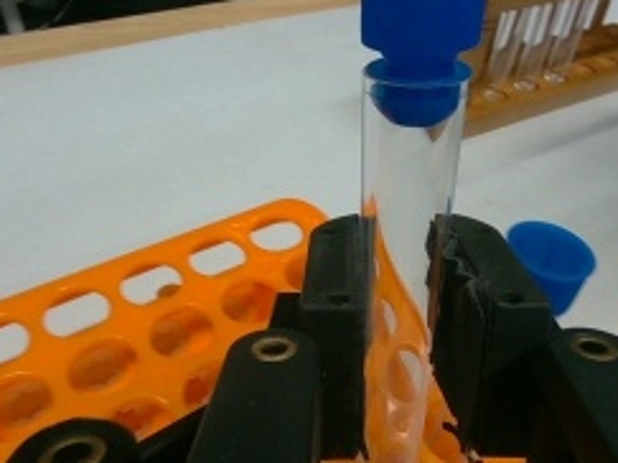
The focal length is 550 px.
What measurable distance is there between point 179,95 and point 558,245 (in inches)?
11.90

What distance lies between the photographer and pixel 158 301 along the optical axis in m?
0.169

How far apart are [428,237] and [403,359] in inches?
0.84

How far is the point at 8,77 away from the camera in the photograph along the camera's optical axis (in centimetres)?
36.5

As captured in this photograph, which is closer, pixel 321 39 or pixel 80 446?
pixel 80 446

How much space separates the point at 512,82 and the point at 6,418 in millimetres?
335

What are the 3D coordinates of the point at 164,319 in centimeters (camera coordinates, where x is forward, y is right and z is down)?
(16.5, -4.2, 2.6)

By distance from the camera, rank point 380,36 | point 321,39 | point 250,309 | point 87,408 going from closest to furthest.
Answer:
point 380,36, point 87,408, point 250,309, point 321,39

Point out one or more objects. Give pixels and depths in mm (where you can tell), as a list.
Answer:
- clear test tube (408, 179)
- orange rack (64, 347): 156 mm

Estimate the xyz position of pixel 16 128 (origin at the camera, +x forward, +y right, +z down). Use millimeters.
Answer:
(322, -163, -57)

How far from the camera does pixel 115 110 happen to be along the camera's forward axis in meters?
0.340

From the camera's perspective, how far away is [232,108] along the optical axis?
0.350 metres

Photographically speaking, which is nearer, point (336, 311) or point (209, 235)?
point (336, 311)

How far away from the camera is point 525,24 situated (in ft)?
1.052

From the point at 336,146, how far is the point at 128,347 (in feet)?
0.646

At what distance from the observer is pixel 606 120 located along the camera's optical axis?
0.358 meters

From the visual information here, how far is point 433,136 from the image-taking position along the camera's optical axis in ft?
0.214

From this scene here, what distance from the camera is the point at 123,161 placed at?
303mm
